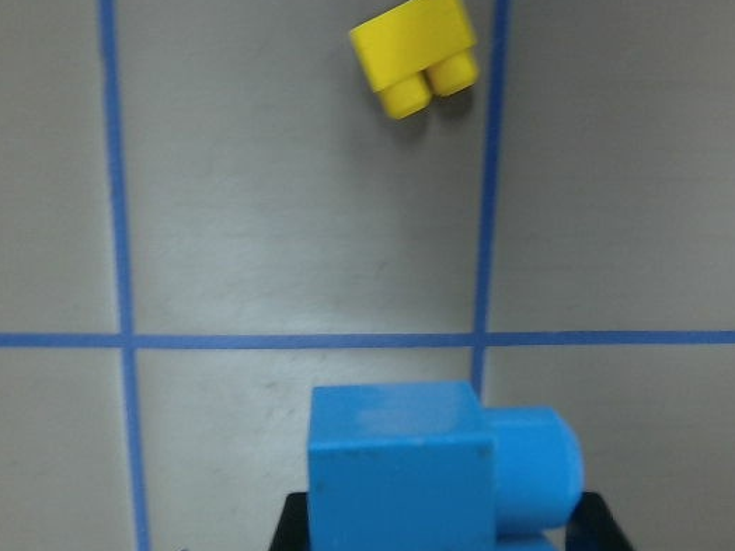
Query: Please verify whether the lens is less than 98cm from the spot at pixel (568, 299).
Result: Yes
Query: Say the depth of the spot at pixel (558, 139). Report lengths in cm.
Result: Approx. 42.1cm
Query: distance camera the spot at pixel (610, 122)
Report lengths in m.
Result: Approx. 0.419m
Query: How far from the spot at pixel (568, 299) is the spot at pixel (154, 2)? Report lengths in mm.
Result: Approx. 326mm
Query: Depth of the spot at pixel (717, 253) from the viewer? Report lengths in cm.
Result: Approx. 44.0cm
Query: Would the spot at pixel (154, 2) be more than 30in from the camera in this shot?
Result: No
